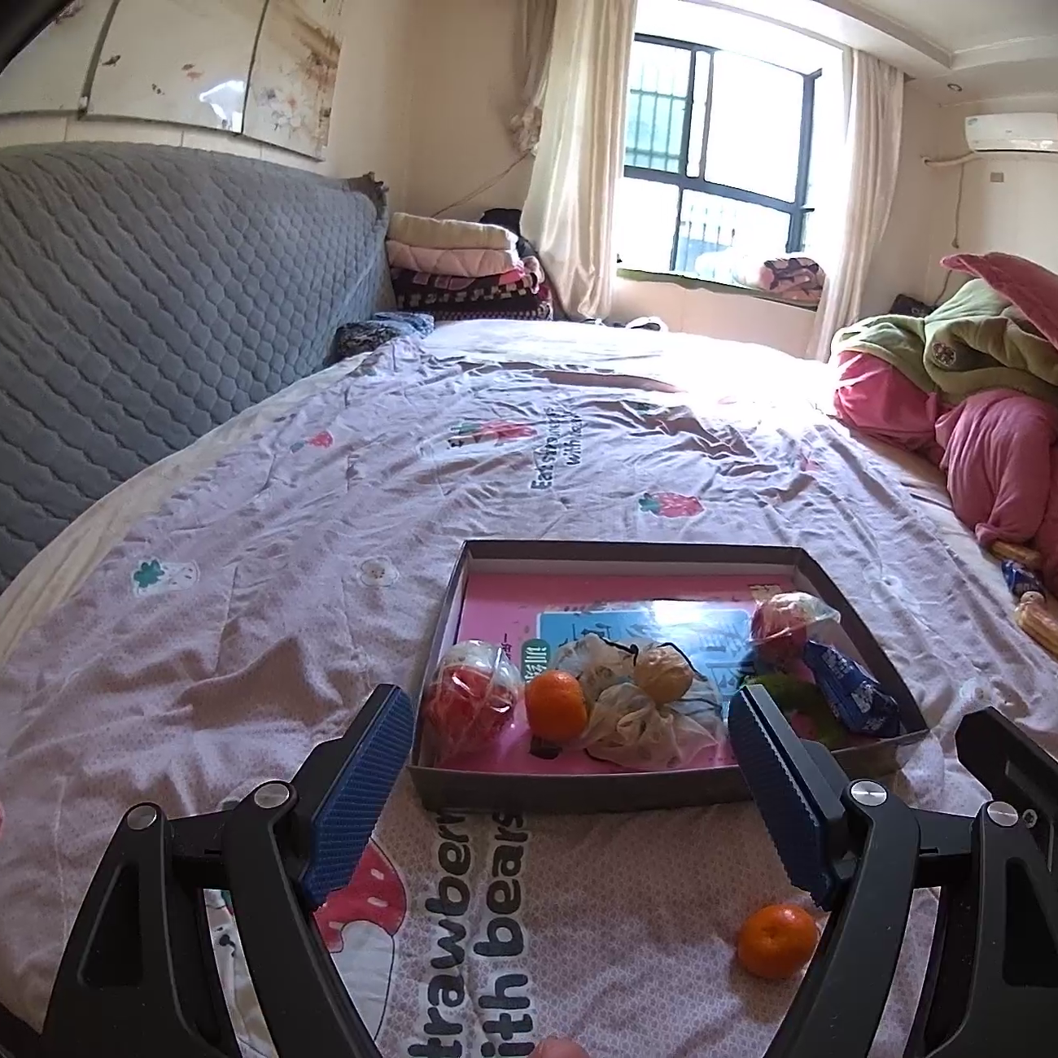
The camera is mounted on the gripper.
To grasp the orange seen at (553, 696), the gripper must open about 32 mm.
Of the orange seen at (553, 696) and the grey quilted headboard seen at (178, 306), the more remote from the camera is the grey quilted headboard.
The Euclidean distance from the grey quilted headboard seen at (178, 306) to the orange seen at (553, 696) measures 876 mm.
